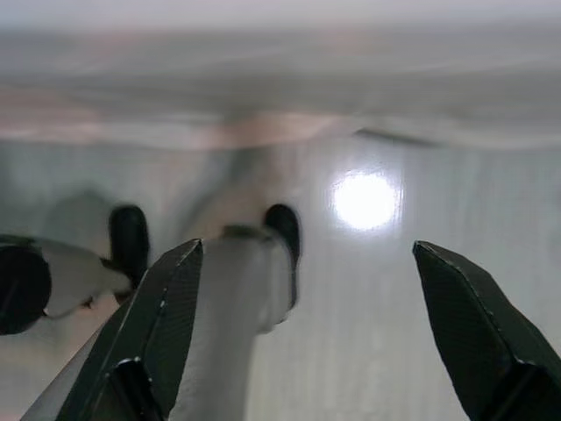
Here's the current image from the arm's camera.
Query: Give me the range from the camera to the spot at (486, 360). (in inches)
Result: About 2.9 inches
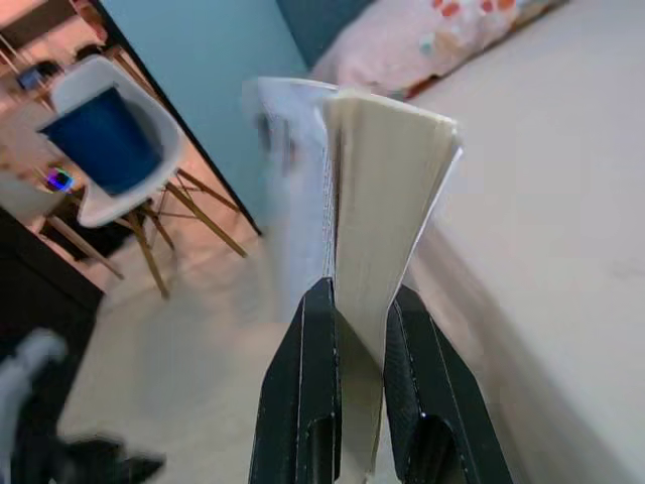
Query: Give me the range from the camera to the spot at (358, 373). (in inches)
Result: About 3.5 inches
